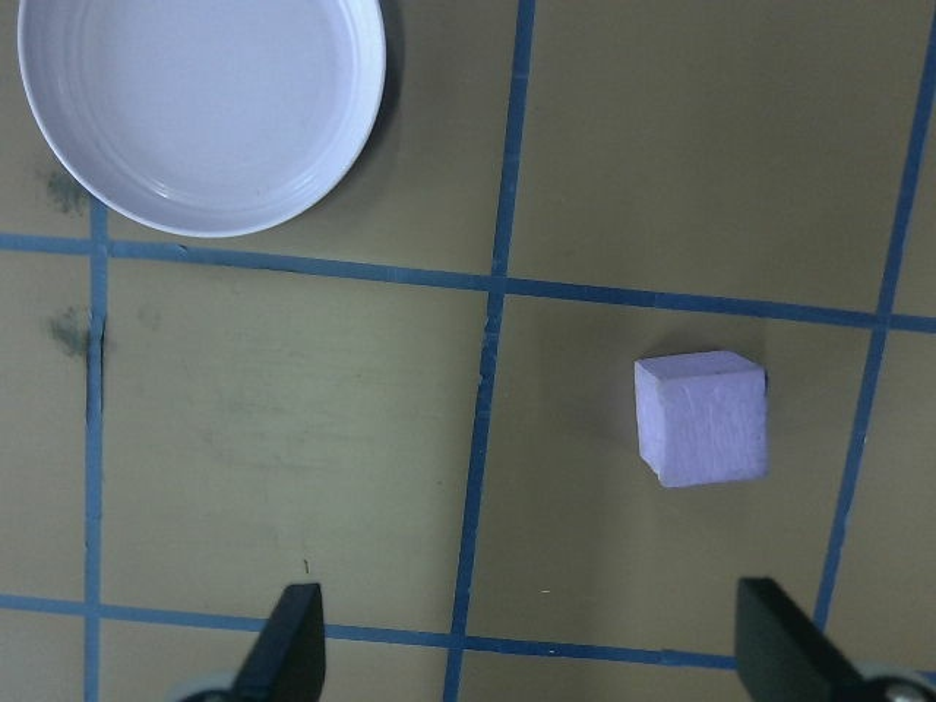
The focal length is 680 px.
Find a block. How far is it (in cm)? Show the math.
Pixel: (699, 401)
Edges: (637, 423), (766, 414)
Span in pixels = sqrt((766 - 637)**2 + (423 - 414)**2) = 129 px
Actual span ~ 7.6 cm
Depth = focal length * actual span / span in pixels = 680 * 7.6 / 129 = 40.1 cm
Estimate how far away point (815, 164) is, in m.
0.41
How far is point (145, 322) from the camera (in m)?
0.41
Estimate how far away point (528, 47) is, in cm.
39.2
